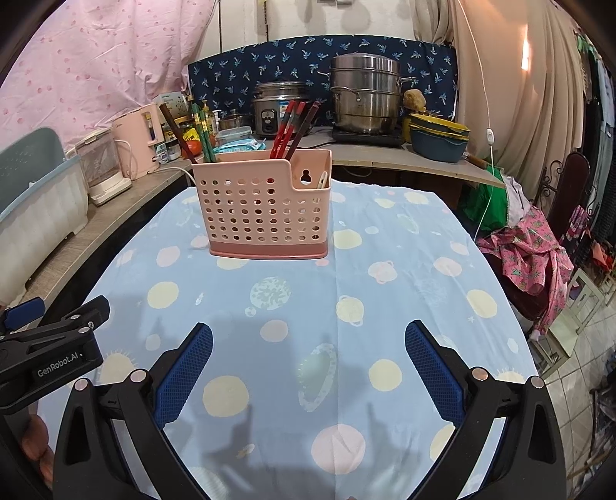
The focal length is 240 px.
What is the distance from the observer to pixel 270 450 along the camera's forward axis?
0.153 meters

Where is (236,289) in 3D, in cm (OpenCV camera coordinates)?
(-9.5, 3.9, 29.9)

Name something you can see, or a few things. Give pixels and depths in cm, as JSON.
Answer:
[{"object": "blue tablecloth", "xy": [404, 308], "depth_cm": 26.9}]

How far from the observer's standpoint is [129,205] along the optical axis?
0.449 m

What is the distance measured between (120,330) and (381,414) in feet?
1.083

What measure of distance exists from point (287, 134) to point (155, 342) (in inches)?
12.66

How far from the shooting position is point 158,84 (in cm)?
77.6

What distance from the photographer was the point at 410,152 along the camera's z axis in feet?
2.515

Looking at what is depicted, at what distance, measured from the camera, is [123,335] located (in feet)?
0.758

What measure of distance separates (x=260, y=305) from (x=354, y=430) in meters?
0.177

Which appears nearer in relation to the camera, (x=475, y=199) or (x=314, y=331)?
(x=314, y=331)

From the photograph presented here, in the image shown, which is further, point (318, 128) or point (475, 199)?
point (318, 128)

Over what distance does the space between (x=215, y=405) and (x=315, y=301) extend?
165 millimetres

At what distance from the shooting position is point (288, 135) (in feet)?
0.980

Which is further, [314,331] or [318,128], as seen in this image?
[318,128]

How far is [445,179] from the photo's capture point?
731mm

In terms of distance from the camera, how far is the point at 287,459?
147 mm

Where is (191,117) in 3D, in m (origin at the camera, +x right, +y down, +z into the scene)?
(-0.611, -0.729, 0.967)
